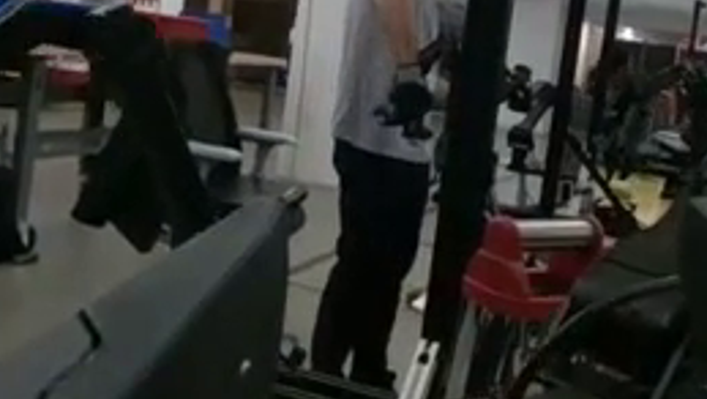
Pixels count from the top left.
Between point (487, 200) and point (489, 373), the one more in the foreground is point (489, 373).
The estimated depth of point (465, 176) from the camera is 817 mm.
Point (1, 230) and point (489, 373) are 3490 mm apart.
